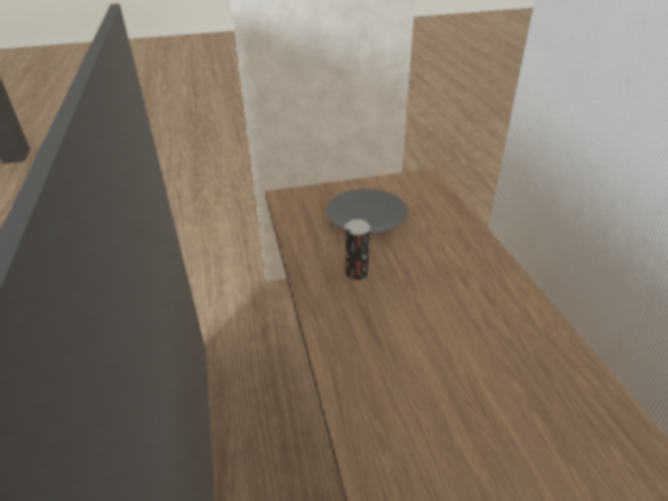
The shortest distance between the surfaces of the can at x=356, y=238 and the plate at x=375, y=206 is 10.6 centimetres.
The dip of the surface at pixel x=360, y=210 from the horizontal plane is 0°.
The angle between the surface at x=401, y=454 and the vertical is 90°.
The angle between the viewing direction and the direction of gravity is 53°.
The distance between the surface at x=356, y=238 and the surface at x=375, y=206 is 33.0 centimetres.
